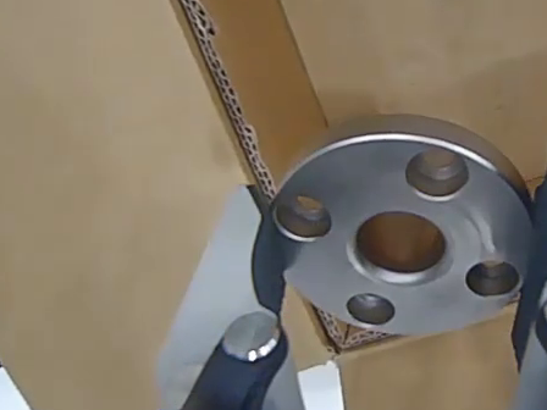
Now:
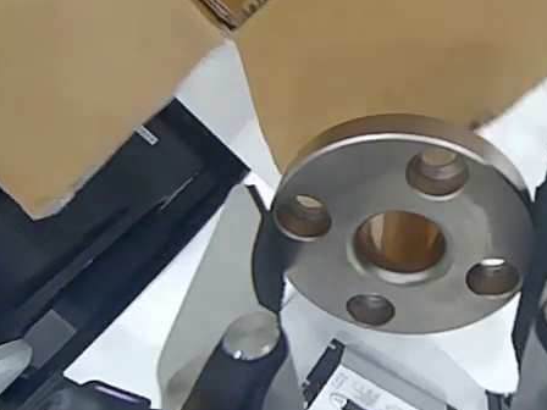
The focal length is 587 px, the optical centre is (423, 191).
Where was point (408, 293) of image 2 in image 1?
moved
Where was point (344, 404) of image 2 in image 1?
out of view
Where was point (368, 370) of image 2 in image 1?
out of view
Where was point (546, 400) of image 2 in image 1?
on the gripper
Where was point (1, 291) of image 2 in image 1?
out of view
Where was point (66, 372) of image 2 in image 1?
out of view
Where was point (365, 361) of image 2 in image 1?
out of view
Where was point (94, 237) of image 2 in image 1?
hidden
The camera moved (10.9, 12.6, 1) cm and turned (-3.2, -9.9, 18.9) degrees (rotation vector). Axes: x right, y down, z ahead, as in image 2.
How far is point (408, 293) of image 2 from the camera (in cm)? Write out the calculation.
Same point in image 1: it moved, so can't triangulate
Estimated depth ~ 13.0 cm
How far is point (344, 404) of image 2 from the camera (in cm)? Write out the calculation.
Same point in image 1: out of view, so can't triangulate
Estimated depth ~ 112.2 cm
